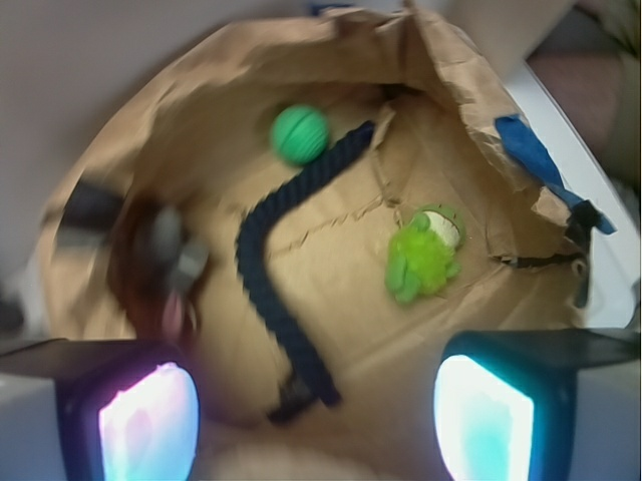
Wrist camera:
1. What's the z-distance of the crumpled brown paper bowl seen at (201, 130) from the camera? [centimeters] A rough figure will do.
The depth of the crumpled brown paper bowl seen at (201, 130) is 23 cm.
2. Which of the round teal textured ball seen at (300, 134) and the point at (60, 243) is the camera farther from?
Measured from the camera, the farther of the round teal textured ball seen at (300, 134) and the point at (60, 243) is the round teal textured ball seen at (300, 134).
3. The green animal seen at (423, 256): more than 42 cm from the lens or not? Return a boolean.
false
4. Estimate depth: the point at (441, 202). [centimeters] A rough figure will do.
The point at (441, 202) sits 25 cm from the camera.
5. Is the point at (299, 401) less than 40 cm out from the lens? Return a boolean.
true
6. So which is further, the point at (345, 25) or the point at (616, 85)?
Ranking the point at (345, 25) and the point at (616, 85) by depth, the farther comes out as the point at (616, 85).
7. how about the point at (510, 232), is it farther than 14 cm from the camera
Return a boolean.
true
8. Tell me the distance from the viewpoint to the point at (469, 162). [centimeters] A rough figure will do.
The estimated depth of the point at (469, 162) from the camera is 24 cm.
